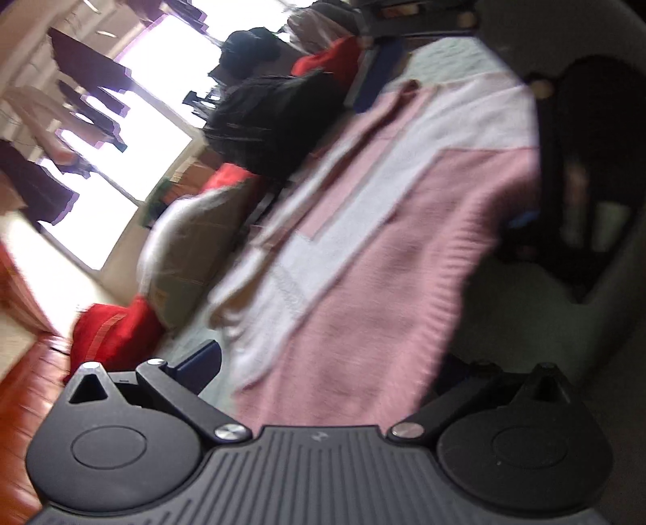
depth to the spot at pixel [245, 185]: 75 centimetres.
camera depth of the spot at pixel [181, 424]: 6 centimetres.
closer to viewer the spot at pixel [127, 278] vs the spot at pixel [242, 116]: The spot at pixel [242, 116].
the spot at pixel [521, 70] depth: 7 centimetres.
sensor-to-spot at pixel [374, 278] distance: 21 centimetres.
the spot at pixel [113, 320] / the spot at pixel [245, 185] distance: 81 centimetres.
